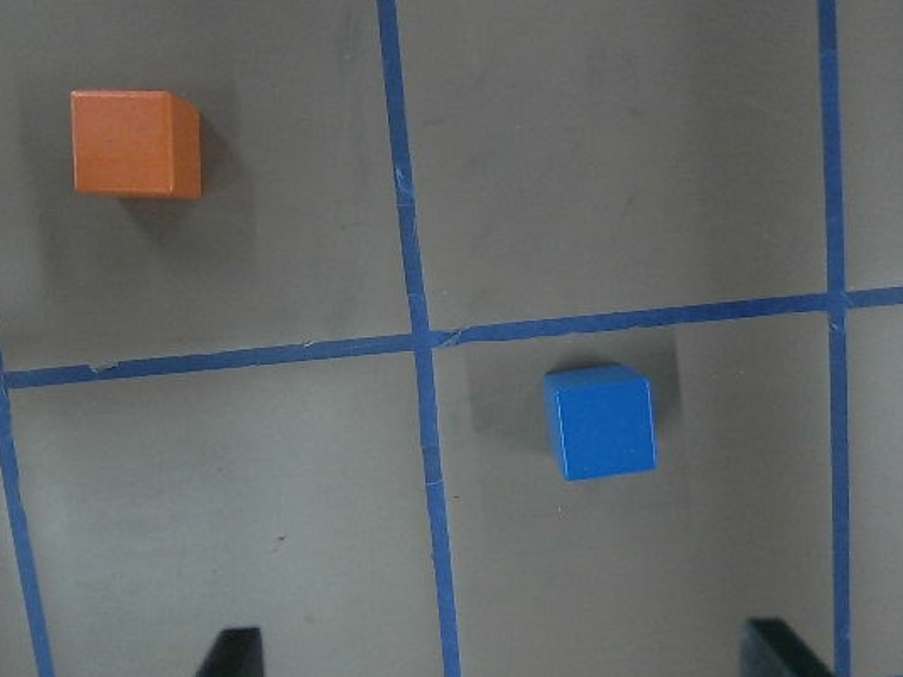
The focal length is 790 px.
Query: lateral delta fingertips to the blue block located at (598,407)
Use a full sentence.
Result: The left/right gap between the gripper fingers and the blue block located at (598,407) measures 69 mm right.
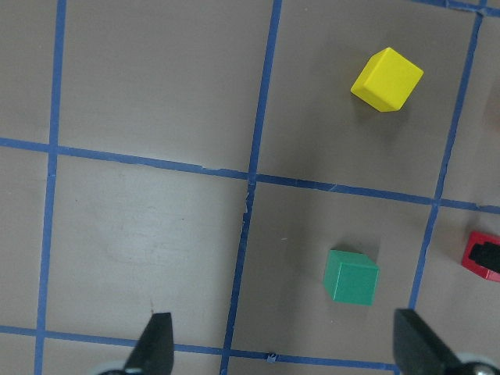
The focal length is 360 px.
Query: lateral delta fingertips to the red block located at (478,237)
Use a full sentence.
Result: The left/right gap between the gripper fingers and the red block located at (478,237) measures 281 mm right.
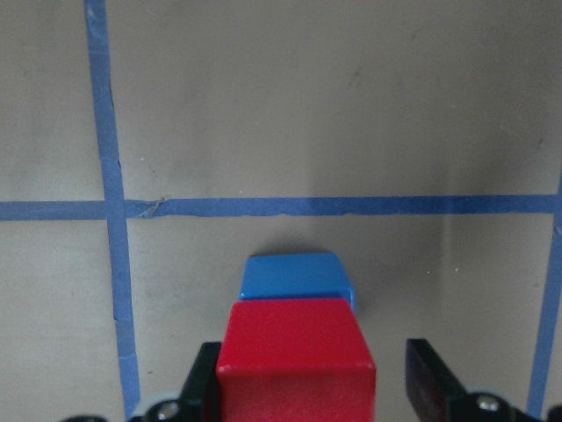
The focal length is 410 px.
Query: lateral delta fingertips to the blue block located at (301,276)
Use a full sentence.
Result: The left/right gap between the gripper fingers and the blue block located at (301,276) measures 3 mm left.
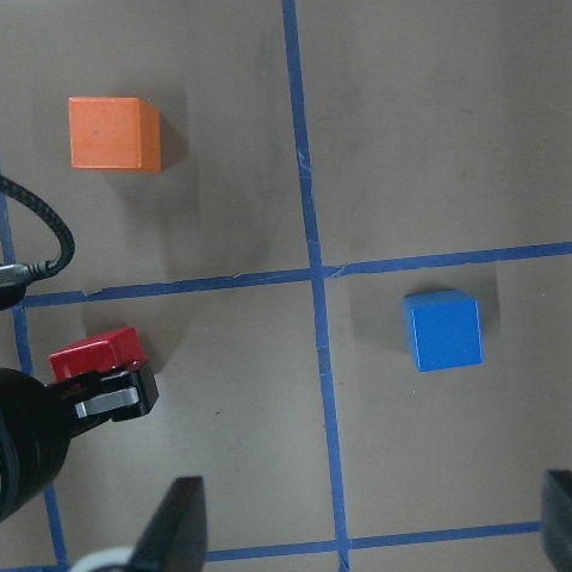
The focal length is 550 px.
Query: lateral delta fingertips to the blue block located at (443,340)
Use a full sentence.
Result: The left/right gap between the gripper fingers and the blue block located at (443,340) measures 71 mm right.
